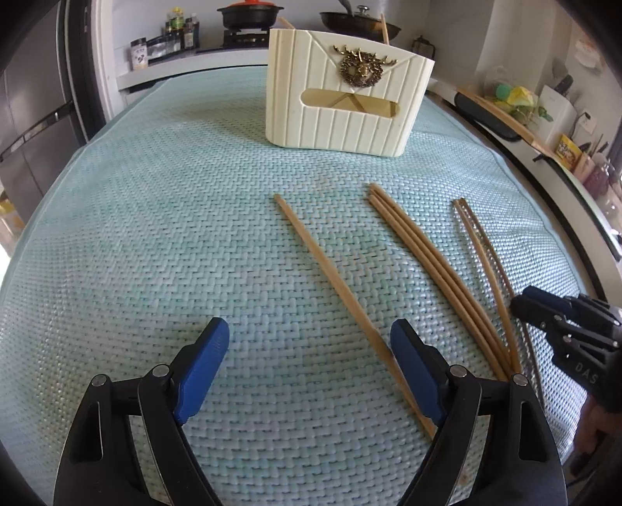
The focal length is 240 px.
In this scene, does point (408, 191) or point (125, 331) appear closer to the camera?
point (125, 331)

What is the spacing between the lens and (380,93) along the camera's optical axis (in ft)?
0.585

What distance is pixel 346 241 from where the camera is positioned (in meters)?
0.163

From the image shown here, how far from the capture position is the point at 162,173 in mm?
192

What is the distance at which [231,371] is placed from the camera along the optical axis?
0.105 meters

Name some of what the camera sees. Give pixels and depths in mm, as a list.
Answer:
- lone chopstick (333, 278): 144 mm

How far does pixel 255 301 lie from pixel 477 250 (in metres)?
0.182

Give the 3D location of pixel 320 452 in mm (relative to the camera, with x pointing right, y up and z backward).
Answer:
(6, -91, -85)

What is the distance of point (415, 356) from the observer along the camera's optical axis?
0.272 feet

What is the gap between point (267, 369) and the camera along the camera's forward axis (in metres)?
0.108

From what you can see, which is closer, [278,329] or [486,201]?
[278,329]

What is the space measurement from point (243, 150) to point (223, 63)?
0.517m

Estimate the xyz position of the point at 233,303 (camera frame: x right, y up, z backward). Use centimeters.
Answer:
(-4.2, -2.6, -12.8)

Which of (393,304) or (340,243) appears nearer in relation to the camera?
(393,304)

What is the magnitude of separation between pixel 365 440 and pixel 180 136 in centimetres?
33.4

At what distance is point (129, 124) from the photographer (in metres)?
0.271

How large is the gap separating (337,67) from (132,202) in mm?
215

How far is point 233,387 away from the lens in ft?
0.330
